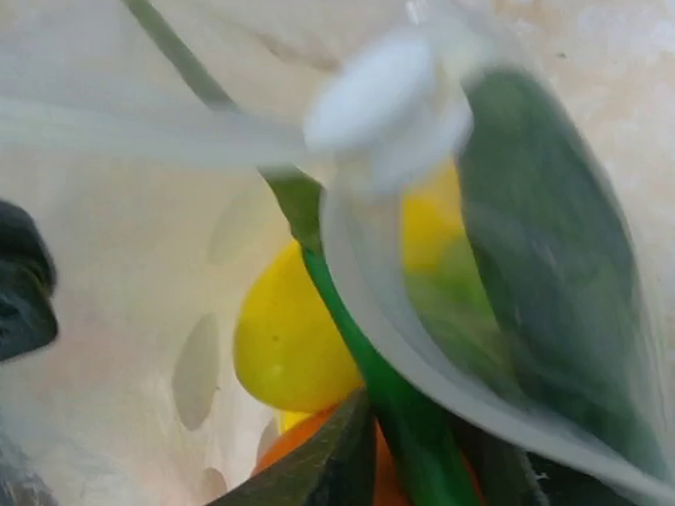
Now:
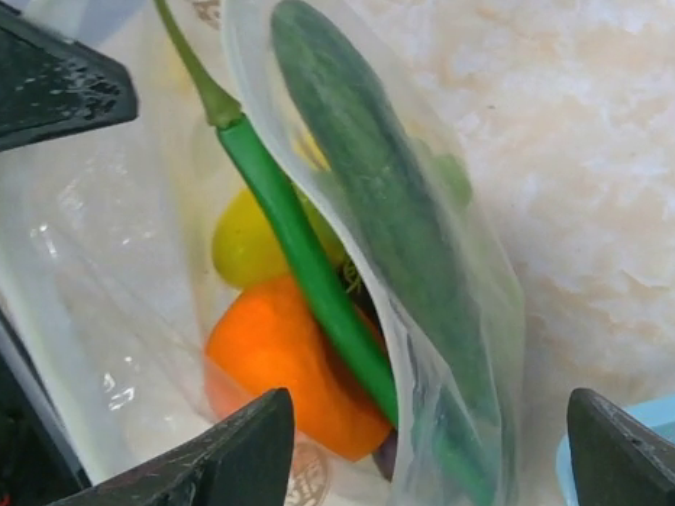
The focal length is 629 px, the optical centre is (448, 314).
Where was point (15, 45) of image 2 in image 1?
moved
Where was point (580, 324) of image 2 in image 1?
[649, 378]
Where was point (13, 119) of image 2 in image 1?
moved
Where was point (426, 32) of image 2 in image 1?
out of view
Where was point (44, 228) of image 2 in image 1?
moved
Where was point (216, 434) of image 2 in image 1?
on the gripper
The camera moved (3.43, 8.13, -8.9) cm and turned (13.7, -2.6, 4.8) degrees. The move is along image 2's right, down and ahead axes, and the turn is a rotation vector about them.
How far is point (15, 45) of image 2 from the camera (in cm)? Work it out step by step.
In image 1: it moved, so can't triangulate
Depth ≈ 15.4 cm
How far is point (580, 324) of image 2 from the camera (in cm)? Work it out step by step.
In image 1: (649, 378)
Lens distortion: small
Corrected for the turn = (649, 378) rotated by (-13.7, 2.6, -4.8) degrees = (704, 519)
Disparity in y = 519 − 324 = 195 px
Pixels from centre = 519 − 314 = 205 px
Depth = (focal length × move down − pixels from centre × move ahead) / disparity = (629 × 8.13 − 205 × (-8.9)) / 195 = (5113.77 − (-1824.5)) / 195 = 6938.27 / 195 = 35.6 cm
